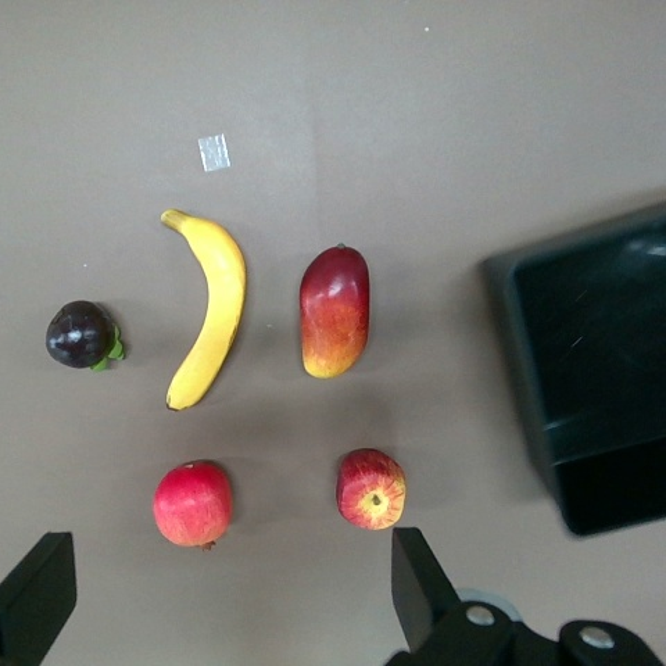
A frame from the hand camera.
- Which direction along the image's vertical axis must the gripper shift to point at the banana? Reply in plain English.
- Seen from the hand camera, aiming at the banana calls for a shift up.
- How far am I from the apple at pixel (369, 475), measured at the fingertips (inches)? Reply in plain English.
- The separation between the fingertips and the apple at pixel (369, 475) measures 13.9 in.
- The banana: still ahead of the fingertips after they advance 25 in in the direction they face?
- Nope.
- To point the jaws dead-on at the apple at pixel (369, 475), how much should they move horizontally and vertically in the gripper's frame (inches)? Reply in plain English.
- The sideways and vertical offset from the gripper's axis to the apple at pixel (369, 475) is 4.0 in to the right and 3.6 in down.
